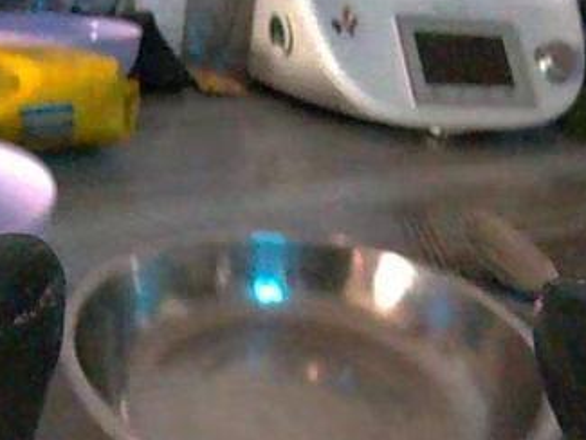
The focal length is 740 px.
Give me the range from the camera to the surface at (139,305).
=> 10.2 inches
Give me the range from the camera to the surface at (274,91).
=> 28.5 inches
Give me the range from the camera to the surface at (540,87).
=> 25.3 inches
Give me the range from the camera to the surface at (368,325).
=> 11.1 inches
